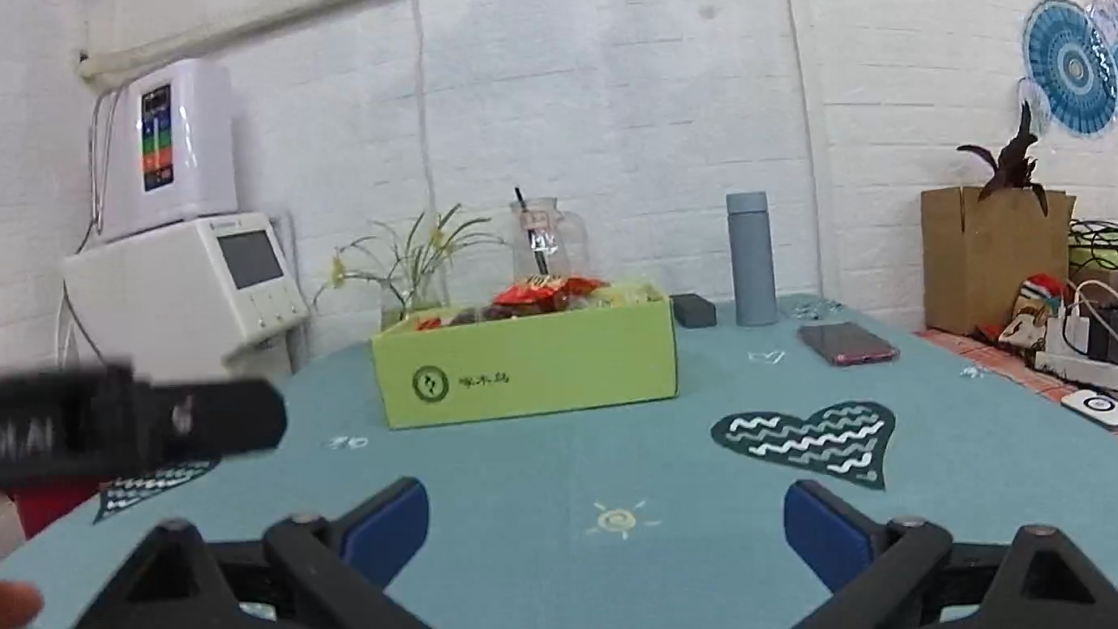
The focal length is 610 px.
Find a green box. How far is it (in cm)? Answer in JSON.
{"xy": [603, 354], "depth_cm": 55.0}
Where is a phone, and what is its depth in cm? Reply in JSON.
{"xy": [841, 344], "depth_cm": 65.3}
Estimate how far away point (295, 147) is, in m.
1.00
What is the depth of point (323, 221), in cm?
103.3
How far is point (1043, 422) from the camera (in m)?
0.38
